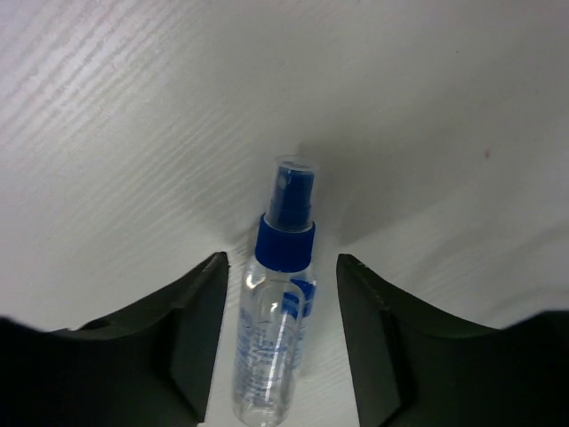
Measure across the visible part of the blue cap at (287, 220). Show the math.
Physical span: about 4.5 cm
Opposite edges: (280, 271), (297, 156)
Span in the image = sqrt((297 - 280)^2 + (271 - 156)^2) = 116 px
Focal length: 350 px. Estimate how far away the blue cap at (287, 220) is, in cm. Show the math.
Depth = focal length * physical span / span in the image = 350 * 4.5 / 116 = 13.6 cm
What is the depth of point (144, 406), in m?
0.07
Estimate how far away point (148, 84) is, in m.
0.13
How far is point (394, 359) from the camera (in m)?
0.07
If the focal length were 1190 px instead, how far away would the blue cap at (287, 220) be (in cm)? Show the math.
Depth = focal length * physical span / span in the image = 1190 * 4.5 / 116 = 46.2 cm
